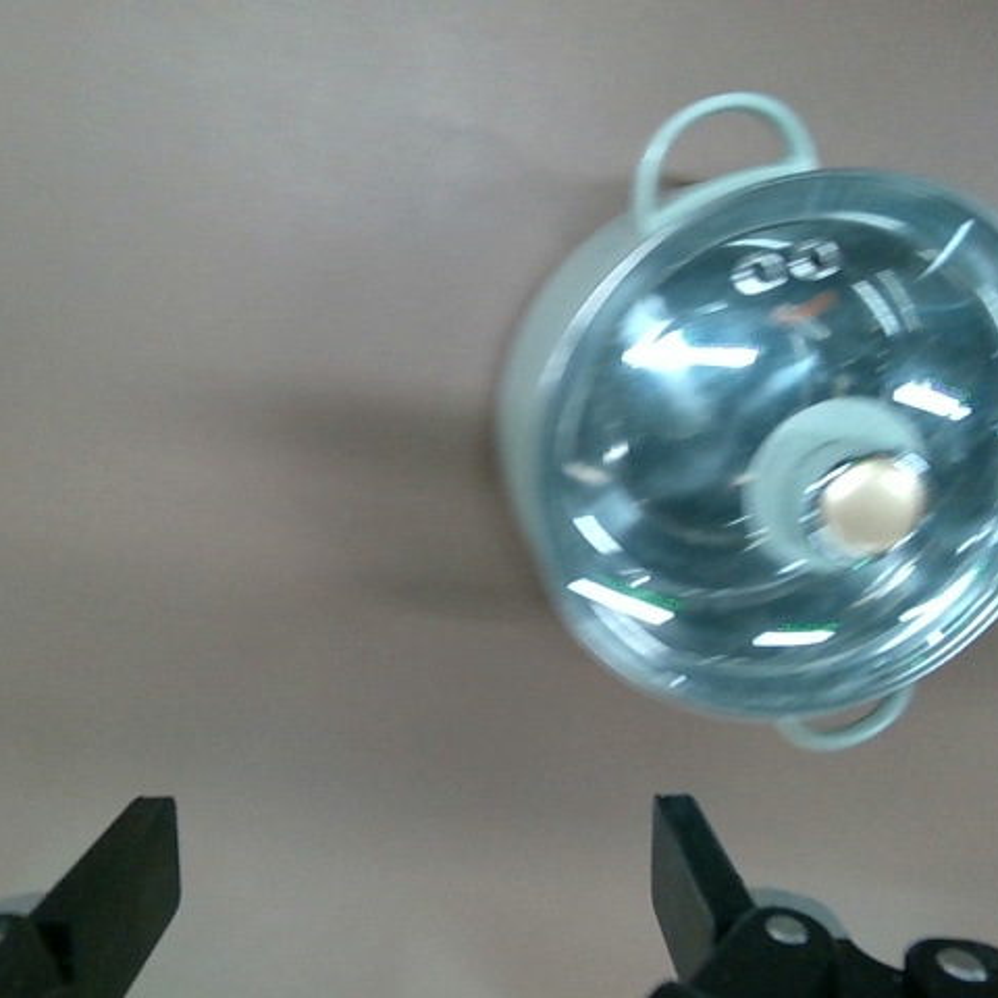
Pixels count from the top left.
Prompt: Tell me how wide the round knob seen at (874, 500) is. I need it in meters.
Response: Just about 0.04 m.

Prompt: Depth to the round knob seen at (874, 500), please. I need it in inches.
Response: 11 in or so.

